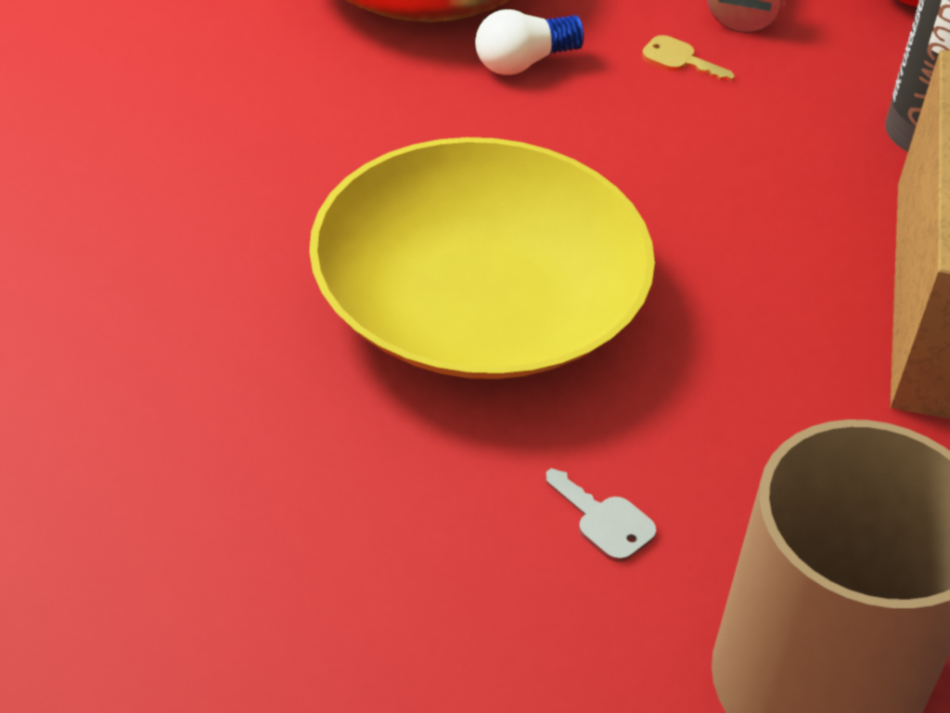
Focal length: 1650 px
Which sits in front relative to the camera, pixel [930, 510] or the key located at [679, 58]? pixel [930, 510]
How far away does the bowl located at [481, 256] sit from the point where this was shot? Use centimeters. 70.0
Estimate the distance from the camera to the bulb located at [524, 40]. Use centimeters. 77.5
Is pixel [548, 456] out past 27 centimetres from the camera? yes
